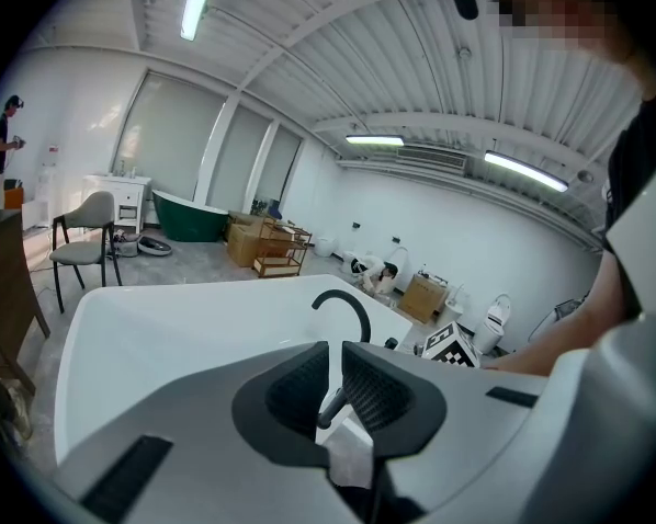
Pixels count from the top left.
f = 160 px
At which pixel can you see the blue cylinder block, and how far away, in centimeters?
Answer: This photo doesn't show any blue cylinder block.
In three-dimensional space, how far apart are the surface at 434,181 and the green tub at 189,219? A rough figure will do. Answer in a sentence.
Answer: Between the surface at 434,181 and the green tub at 189,219, the distance is 459 centimeters.
